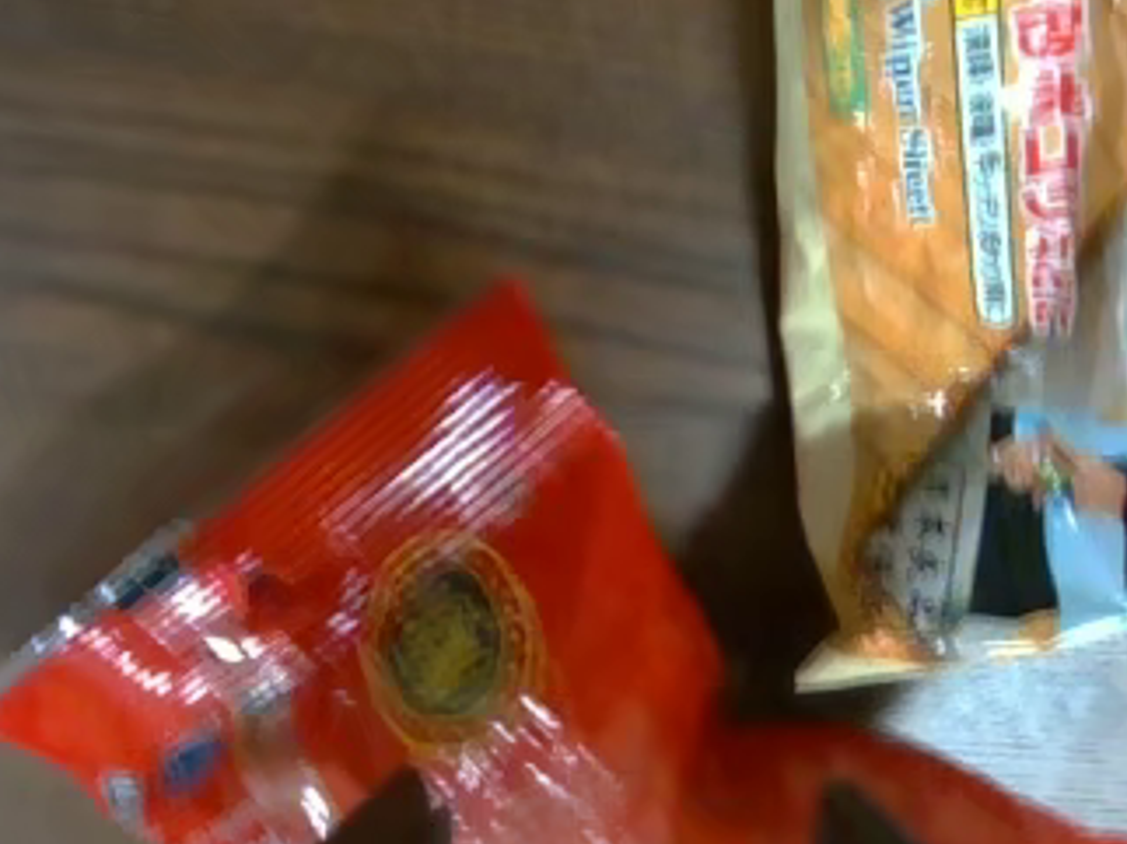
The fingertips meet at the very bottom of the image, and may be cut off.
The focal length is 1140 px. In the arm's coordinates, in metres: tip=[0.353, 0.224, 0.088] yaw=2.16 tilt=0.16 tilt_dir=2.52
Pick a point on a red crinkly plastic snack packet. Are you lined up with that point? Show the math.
Red crinkly plastic snack packet: pixel (421, 611)
Spot straight below the gripper: (553, 528)
Gap right in the image ≈ -0.018 m
Gap up in the image ≈ -0.011 m
Image right, in the arm's axes = (cos(yaw), sin(yaw)) = (cos(2.16), sin(2.16)) = (-0.556, 0.831)
Image up, in the arm's axes = (-sin(yaw), cos(yaw)) = (-0.831, -0.556)
Move = gap right * image right + gap up * image up = -0.018 * (-0.556, 0.831) + (-0.011) * (-0.831, -0.556) = (0.019, -0.009) m
New position = tip + move = (0.353, 0.224) + (0.019, -0.009) = (0.372, 0.215) m
Length of the move = sqrt(0.019^2 + (-0.009)^2) = 0.021 m
Lined up (within 0.02 m)? 0.021 >= 0.02, so no
